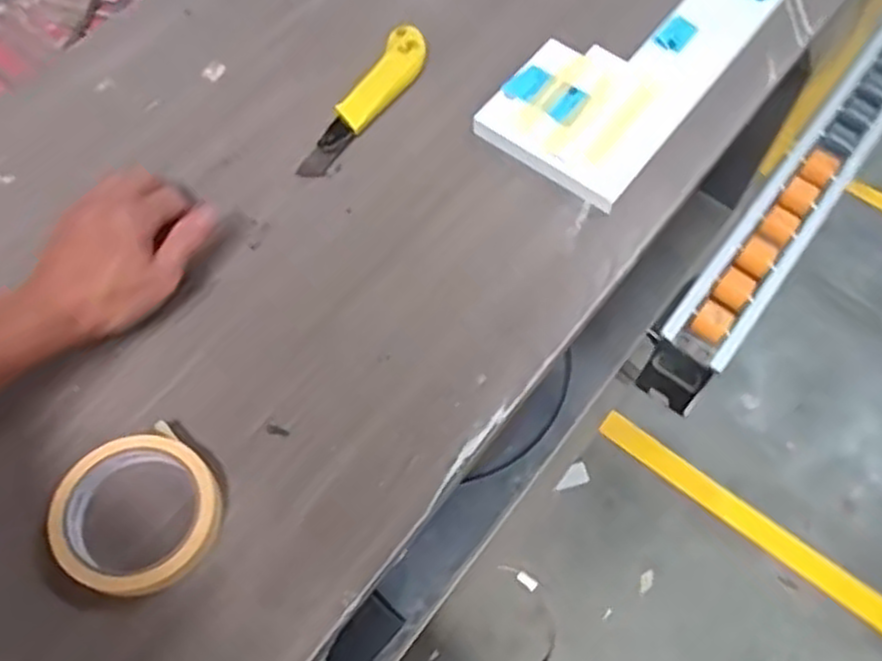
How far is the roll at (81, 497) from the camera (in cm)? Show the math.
Edge pixels: (69, 577), (197, 451)
True size parallel to the image plane ~ 11.3 cm
Apparent size = sqrt((197 - 69)**2 + (577 - 451)**2) = 180 px
Focal length ~ 770 px
Depth = focal length * true size / apparent size = 770 * 11.3 / 180 = 48.3 cm
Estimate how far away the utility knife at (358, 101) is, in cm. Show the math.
Edge pixels: (420, 31), (310, 177)
True size parallel to the image plane ~ 15.4 cm
Apparent size = sqrt((420 - 310)**2 + (177 - 31)**2) = 183 px
Depth = focal length * true size / apparent size = 770 * 15.4 / 183 = 64.8 cm
